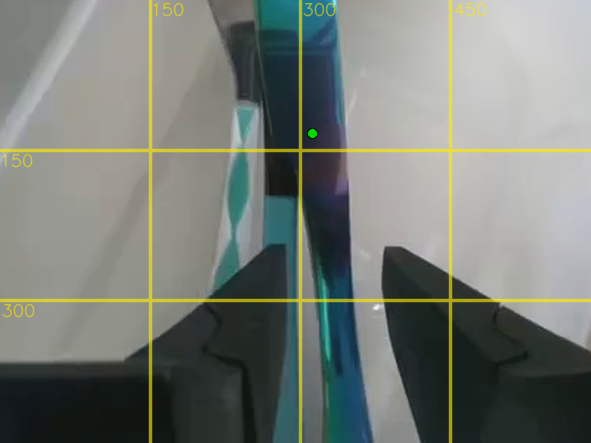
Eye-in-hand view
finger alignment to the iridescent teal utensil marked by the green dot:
Left 6 mm and up 26 mm
